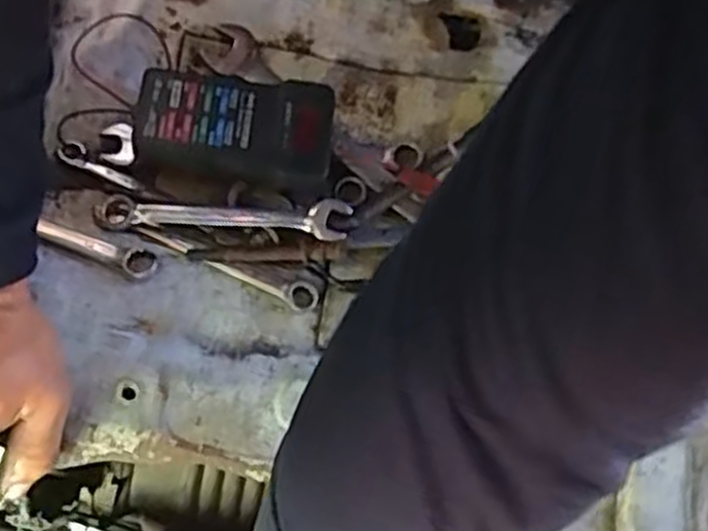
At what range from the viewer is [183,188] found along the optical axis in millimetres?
510

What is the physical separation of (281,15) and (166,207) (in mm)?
162

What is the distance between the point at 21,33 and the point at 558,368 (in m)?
0.267

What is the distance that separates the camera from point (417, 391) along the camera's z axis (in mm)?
246

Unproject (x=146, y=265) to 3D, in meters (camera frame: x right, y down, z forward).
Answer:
(-0.123, 0.000, 0.474)

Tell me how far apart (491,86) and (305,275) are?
182 mm

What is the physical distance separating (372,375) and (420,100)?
12.99 inches

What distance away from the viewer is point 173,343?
463mm

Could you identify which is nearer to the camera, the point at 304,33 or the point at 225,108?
the point at 225,108

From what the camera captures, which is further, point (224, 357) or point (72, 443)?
point (224, 357)

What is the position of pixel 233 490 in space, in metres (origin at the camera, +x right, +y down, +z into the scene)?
(-0.081, 0.152, 0.544)

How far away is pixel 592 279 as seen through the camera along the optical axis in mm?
191

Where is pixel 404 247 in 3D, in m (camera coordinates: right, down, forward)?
(0.015, -0.006, 0.252)

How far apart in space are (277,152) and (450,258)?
0.283m

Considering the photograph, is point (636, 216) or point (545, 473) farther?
point (545, 473)

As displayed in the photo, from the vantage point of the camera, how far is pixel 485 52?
565 mm

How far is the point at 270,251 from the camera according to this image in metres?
0.488

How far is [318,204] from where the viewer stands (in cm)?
49.6

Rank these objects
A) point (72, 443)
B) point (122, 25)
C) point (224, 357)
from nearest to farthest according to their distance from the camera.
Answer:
point (72, 443) → point (224, 357) → point (122, 25)

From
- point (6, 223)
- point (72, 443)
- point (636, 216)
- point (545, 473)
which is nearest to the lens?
point (636, 216)

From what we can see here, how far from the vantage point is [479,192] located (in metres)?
0.218

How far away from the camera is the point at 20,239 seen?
399 millimetres
